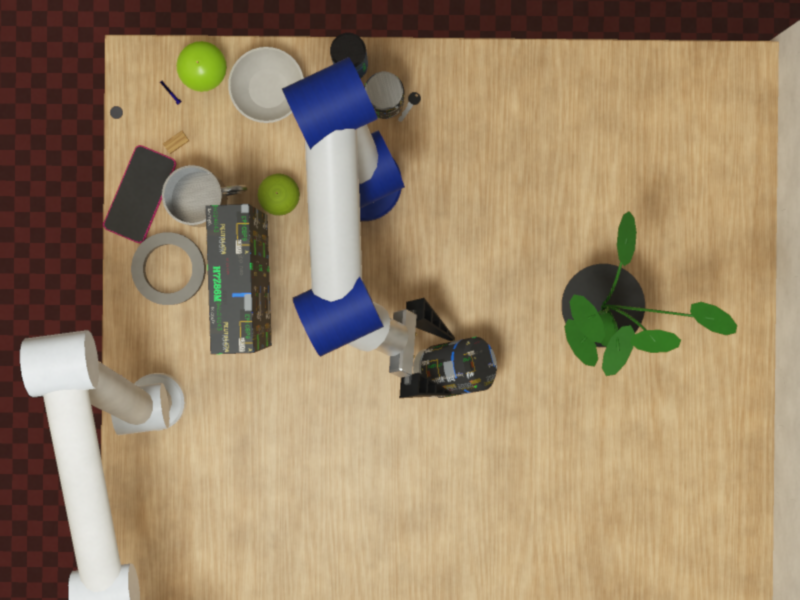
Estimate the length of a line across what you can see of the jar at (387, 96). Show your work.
Actual size ≈ 6.6 cm
Edge pixels: (378, 73), (395, 114)
Apparent size = √((395 − 378)² + (114 − 73)²) = 44 px
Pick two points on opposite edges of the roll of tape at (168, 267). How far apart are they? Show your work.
Actual size ≈ 11.0 cm
Edge pixels: (168, 232), (168, 304)
Apparent size = 304 − 232 = 72 px
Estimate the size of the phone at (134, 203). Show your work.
Actual size ≈ 14.1 cm
Edge pixels: (121, 236), (157, 152)
Apparent size = √((157 − 121)² + (236 − 152)²) = 91 px
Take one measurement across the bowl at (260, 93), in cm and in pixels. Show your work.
Actual size ≈ 11.3 cm
Edge pixels: (252, 119), (275, 48)
Apparent size = √((275 − 252)² + (119 − 48)²) = 75 px
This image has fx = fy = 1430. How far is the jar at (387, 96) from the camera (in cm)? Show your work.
Depth = focal length × actual size / apparent size = 1430 × 6.6 / 44 = 214.5 cm
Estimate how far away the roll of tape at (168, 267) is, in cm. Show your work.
Depth = focal length × actual size / apparent size = 1430 × 11.0 / 72 = 218.5 cm
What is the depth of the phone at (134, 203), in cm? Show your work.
Depth = focal length × actual size / apparent size = 1430 × 14.1 / 91 = 221.6 cm
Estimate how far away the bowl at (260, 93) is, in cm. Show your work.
Depth = focal length × actual size / apparent size = 1430 × 11.3 / 75 = 215.5 cm
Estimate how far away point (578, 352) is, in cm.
201.4
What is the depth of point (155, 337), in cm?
222.2
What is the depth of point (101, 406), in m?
1.816
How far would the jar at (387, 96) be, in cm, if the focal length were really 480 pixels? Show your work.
Depth = focal length × actual size / apparent size = 480 × 6.6 / 44 = 72.0 cm
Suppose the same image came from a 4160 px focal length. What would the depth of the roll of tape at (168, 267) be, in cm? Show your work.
Depth = focal length × actual size / apparent size = 4160 × 11.0 / 72 = 635.6 cm
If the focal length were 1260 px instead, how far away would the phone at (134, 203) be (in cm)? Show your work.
Depth = focal length × actual size / apparent size = 1260 × 14.1 / 91 = 195.2 cm
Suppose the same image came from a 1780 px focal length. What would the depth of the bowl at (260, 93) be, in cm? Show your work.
Depth = focal length × actual size / apparent size = 1780 × 11.3 / 75 = 268.2 cm
